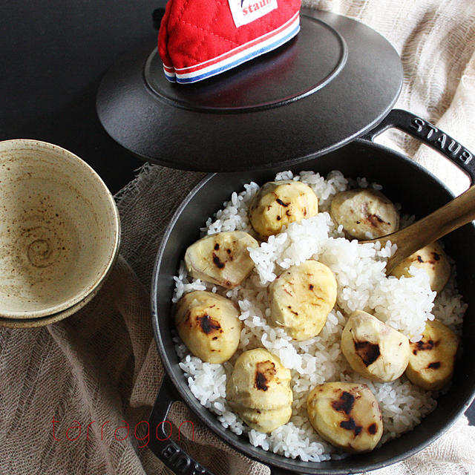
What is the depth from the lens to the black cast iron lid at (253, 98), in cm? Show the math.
Edge pixels: (105, 131), (399, 58)
Actual span parallel to the image plane ≈ 18.6 cm
Apparent span = √((399 - 105)² + (131 - 58)²) = 303 px
Focal length ≈ 730 px
Distance = focal length × actual span / apparent span = 730 × 18.6 / 303 = 44.8 cm
